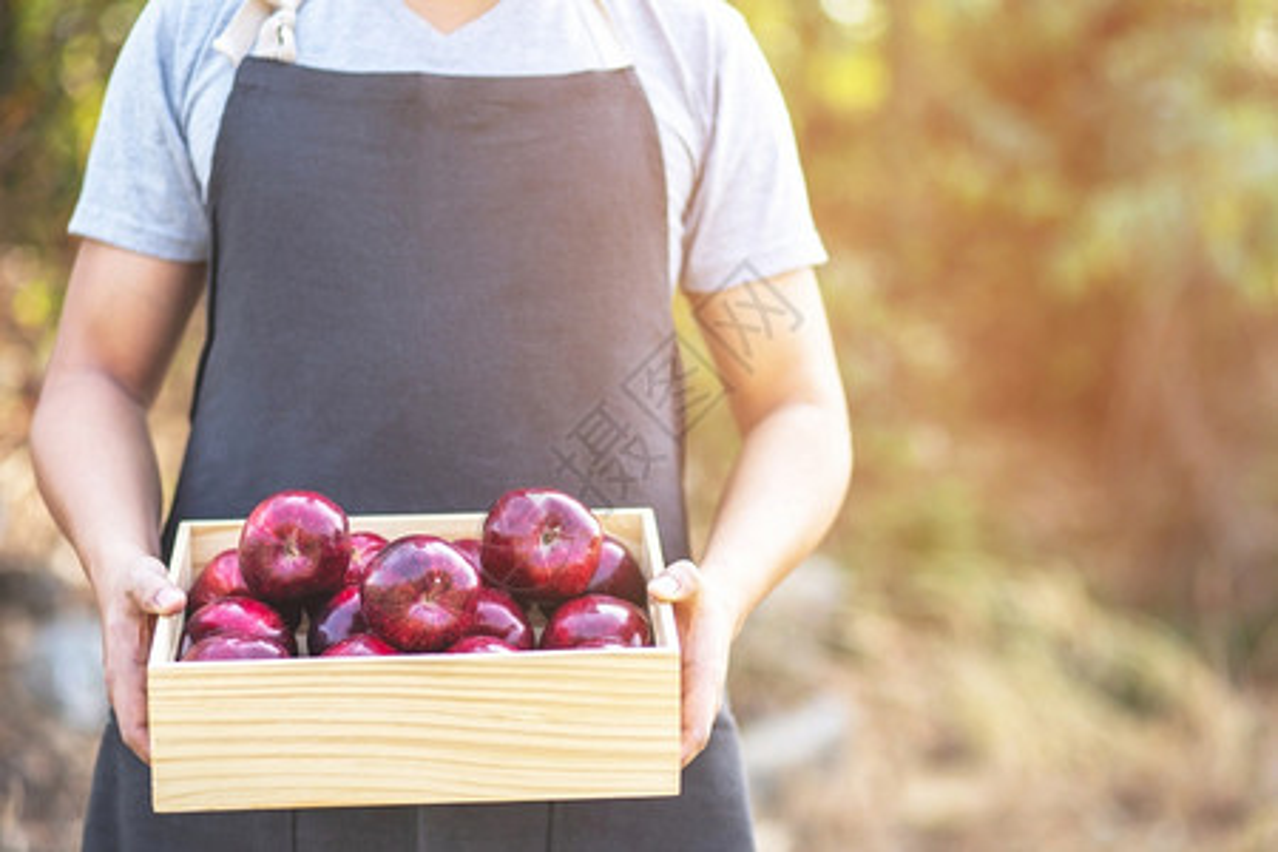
- the wooden crate length estimate (m): 0.33
- object width the red apple located at (x=421, y=594) (m): 0.07
- the red apple located at (x=421, y=594) depth estimate (m): 1.45
- the wooden crate depth (m): 1.40
